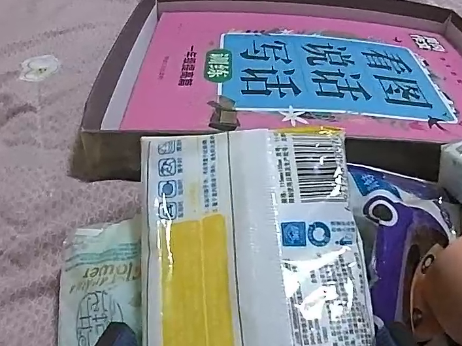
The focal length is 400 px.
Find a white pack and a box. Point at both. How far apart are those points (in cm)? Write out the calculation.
White pack: at (256, 281), depth ≈ 11.6 cm
Box: at (127, 53), depth ≈ 25.0 cm
Difference across the image ≈ 16.2 cm
Depth difference = 25.0 − 11.6 = 13.4 cm
Distance = √(difference across the image² + depth difference²) = √(16.2² + 13.4²) = 21.0 cm
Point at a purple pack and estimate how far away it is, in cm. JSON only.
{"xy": [401, 230], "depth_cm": 13.5}
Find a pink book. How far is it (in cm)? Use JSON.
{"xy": [316, 79], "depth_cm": 26.9}
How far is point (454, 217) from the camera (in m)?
0.165
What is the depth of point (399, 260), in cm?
13.4
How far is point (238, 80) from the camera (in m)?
0.263
